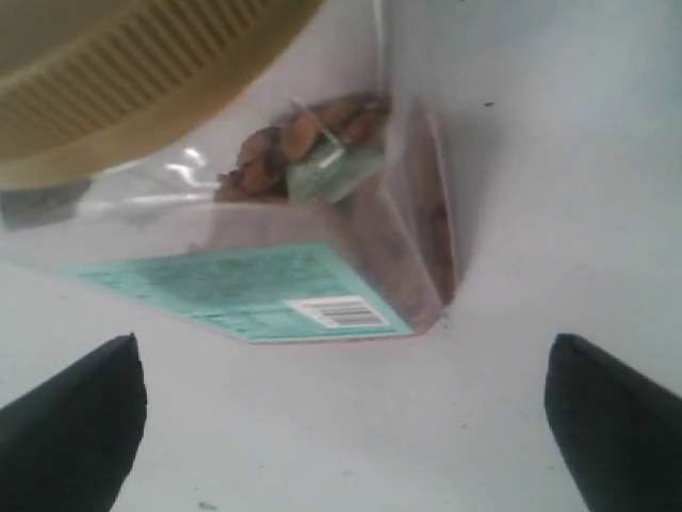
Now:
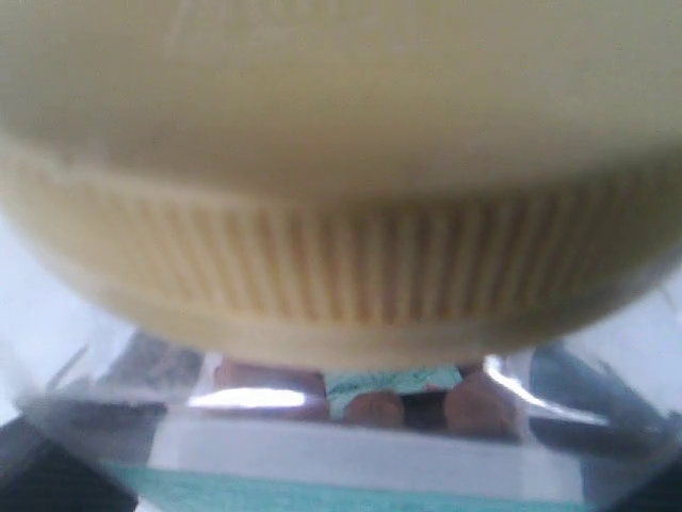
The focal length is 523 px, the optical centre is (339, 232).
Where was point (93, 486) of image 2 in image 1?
on the gripper
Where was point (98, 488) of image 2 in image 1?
on the gripper
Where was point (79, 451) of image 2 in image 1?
on the gripper
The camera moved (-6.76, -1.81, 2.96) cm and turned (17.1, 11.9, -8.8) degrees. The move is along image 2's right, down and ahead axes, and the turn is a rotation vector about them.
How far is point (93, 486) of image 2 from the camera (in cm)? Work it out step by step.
Match in image 1: it moves with the camera, so can't triangulate
Estimated depth: about 9.0 cm
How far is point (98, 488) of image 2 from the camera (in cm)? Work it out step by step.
Match in image 1: it moves with the camera, so can't triangulate
Estimated depth: about 9.2 cm
